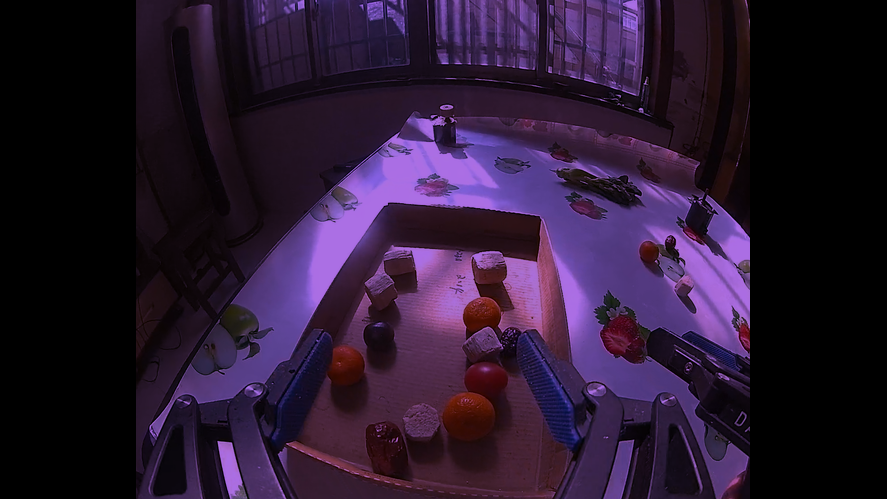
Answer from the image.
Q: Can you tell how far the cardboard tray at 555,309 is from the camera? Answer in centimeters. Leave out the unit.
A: 23.2
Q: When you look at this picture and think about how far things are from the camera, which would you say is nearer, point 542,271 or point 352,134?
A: point 542,271
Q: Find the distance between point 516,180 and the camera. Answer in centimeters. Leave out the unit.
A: 49.5
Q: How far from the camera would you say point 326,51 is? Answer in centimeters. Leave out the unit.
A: 126.0
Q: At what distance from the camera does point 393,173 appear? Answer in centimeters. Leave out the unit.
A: 51.5
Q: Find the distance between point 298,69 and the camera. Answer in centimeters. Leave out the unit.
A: 134.3
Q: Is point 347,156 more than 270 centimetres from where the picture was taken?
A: No
